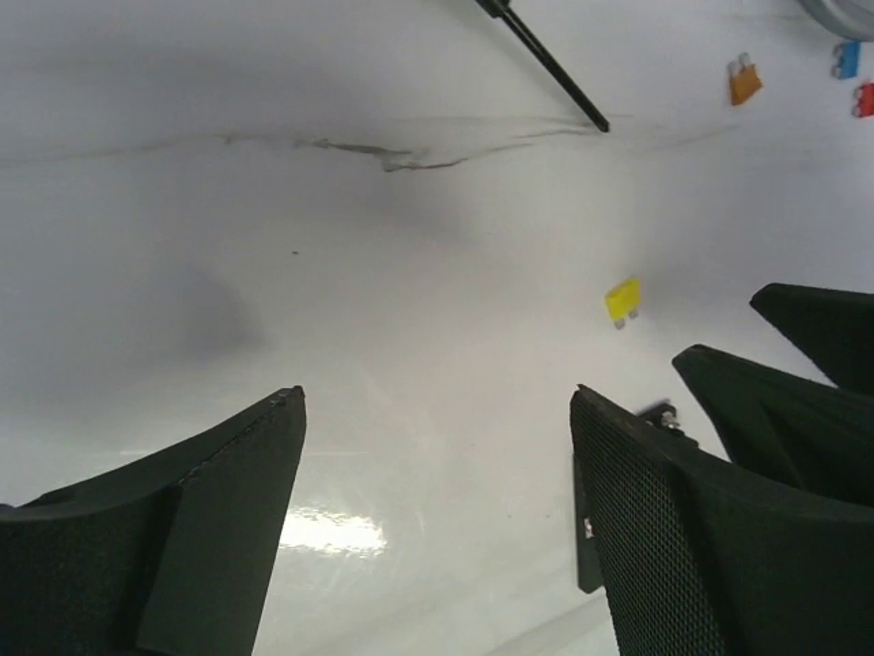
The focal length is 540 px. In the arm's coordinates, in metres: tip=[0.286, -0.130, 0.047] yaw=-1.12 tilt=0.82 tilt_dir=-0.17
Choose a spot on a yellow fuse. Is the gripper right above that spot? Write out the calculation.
Yellow fuse: at (623, 299)
Spot straight below the gripper: (356, 358)
Offset right in the picture ≈ 0.133 m
Offset up in the picture ≈ 0.008 m
Picture right, in the arm's axes = (cos(yaw), sin(yaw)) = (cos(-1.12), sin(-1.12)) = (0.436, -0.900)
Picture up, in the arm's axes = (-sin(yaw), cos(yaw)) = (0.900, 0.436)
Move = offset right × picture right + offset up × picture up = 0.133 × (0.436, -0.900) + 0.008 × (0.900, 0.436) = (0.065, -0.116) m
Goal = tip + move = (0.286, -0.130) + (0.065, -0.116) = (0.351, -0.246) m
Distance to move = √(0.065² + (-0.116)²) = 0.133 m
Lined up (within 0.02 m)? 0.133 ≥ 0.02, so no
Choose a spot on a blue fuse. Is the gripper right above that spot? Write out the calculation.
Blue fuse: at (848, 51)
Spot straight below the gripper: (356, 358)
Offset right in the picture ≈ 0.299 m
Offset up in the picture ≈ 0.134 m
Picture right, in the arm's axes = (cos(yaw), sin(yaw)) = (cos(-1.12), sin(-1.12)) = (0.436, -0.900)
Picture up, in the arm's axes = (-sin(yaw), cos(yaw)) = (0.900, 0.436)
Move = offset right × picture right + offset up × picture up = 0.299 × (0.436, -0.900) + 0.134 × (0.900, 0.436) = (0.251, -0.211) m
Goal = tip + move = (0.286, -0.130) + (0.251, -0.211) = (0.537, -0.341) m
Distance to move = √(0.251² + (-0.211)²) = 0.328 m
Lined up (within 0.02 m)? 0.328 ≥ 0.02, so no
